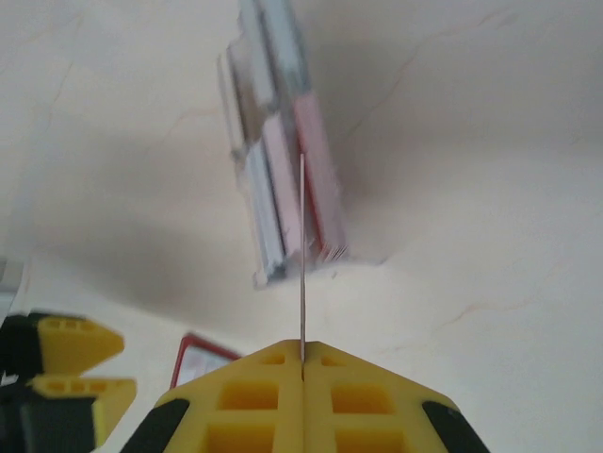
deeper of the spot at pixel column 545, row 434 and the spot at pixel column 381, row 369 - The spot at pixel column 545, row 434
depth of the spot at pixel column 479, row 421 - 25 cm
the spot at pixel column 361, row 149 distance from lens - 30 cm
